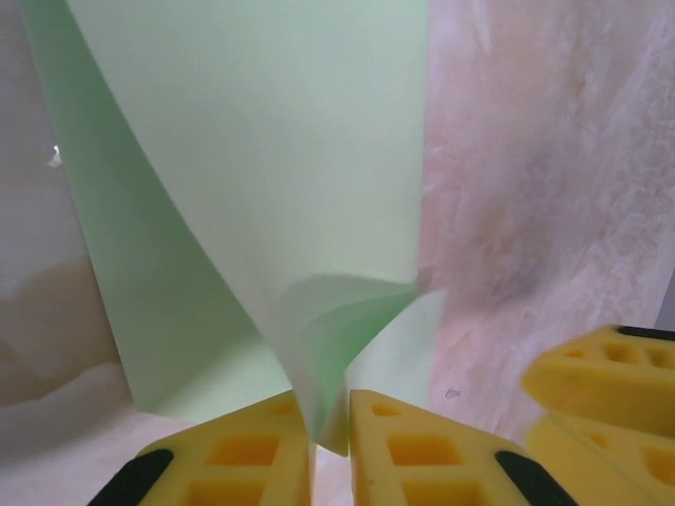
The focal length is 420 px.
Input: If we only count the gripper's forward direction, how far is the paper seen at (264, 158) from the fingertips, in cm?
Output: Looks like 2.6 cm.
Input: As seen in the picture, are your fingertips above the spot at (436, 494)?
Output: Yes.
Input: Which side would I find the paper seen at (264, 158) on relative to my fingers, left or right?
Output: Confirmed: left.
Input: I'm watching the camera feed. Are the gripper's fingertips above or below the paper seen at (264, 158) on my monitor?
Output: The gripper's fingertips appear below the paper seen at (264, 158) in the photo.
